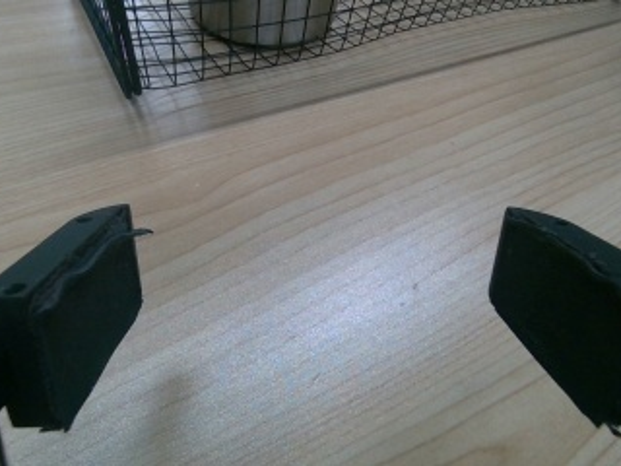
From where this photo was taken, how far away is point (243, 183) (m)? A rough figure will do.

0.17 m

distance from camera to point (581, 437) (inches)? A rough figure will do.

5 in

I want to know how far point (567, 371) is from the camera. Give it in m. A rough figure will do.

0.08 m

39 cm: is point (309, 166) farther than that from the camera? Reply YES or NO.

NO

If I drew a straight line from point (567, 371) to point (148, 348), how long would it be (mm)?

109 mm

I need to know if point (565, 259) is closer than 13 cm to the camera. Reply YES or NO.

YES

